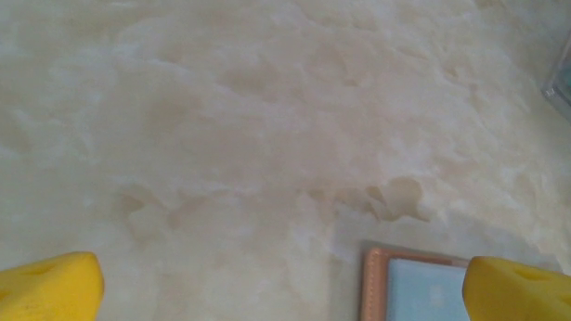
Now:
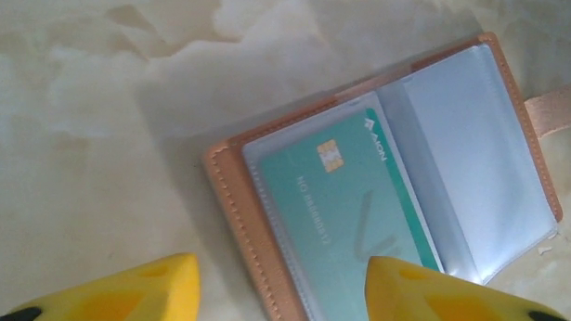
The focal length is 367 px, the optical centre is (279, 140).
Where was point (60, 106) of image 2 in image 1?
[333, 237]
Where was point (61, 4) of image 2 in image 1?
[345, 178]
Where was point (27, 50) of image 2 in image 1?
[325, 201]
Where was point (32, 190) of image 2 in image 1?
[311, 283]
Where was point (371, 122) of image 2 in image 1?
hidden
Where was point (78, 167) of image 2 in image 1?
[335, 276]
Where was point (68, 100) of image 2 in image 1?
[337, 235]
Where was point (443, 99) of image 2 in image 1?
hidden
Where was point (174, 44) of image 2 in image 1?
[394, 215]
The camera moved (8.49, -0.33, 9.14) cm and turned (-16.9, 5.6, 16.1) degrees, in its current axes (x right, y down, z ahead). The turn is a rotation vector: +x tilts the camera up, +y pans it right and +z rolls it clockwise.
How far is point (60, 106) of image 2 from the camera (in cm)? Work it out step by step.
In image 1: (333, 237)
Lens distortion: small
With the camera's turn undone = (333, 237) rotated by (16.9, -5.6, -16.1) degrees = (305, 114)
Disparity in x = 305 - 60 = 245 px
Pixels from centre = 305 - 279 = 26 px
Depth = (focal length * move right - pixels from centre * move ahead) / disparity = (367 * 8.49 - 26 * 9.14) / 245 = (3115.83 - 237.64) / 245 = 2878.19 / 245 = 11.7 cm
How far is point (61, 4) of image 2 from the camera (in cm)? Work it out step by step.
In image 1: (345, 178)
Lens distortion: small
With the camera's turn undone = (345, 178) rotated by (16.9, -5.6, -16.1) degrees = (302, 55)
Disparity in x = 302 - 61 = 241 px
Pixels from centre = 302 - 279 = 23 px
Depth = (focal length * move right - pixels from centre * move ahead) / disparity = (367 * 8.49 - 23 * 9.14) / 241 = (3115.83 - 210.22) / 241 = 2905.61 / 241 = 12.1 cm
